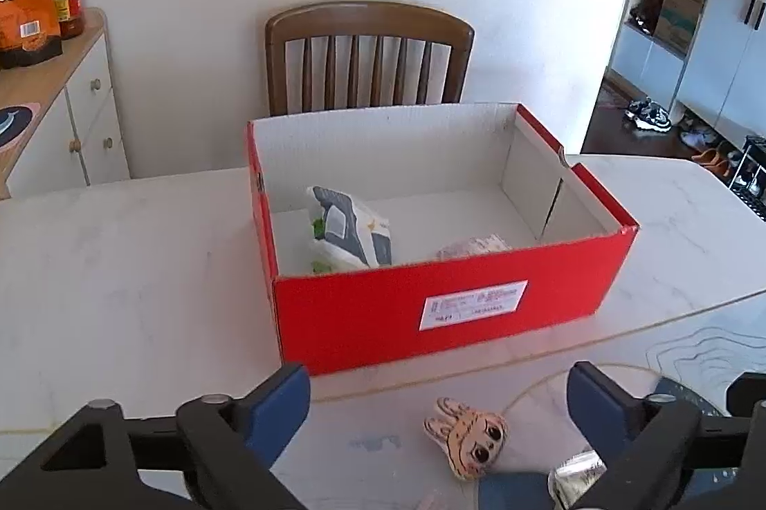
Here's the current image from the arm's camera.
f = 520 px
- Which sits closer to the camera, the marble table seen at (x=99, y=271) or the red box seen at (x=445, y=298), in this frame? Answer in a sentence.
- For the marble table seen at (x=99, y=271) versus the red box seen at (x=445, y=298), closer to the camera is the red box.
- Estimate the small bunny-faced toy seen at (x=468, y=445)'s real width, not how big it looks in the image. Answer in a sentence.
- Edge to edge, the small bunny-faced toy seen at (x=468, y=445) spans 5 cm.
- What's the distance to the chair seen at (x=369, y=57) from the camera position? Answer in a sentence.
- The estimated depth of the chair seen at (x=369, y=57) from the camera is 111 cm.
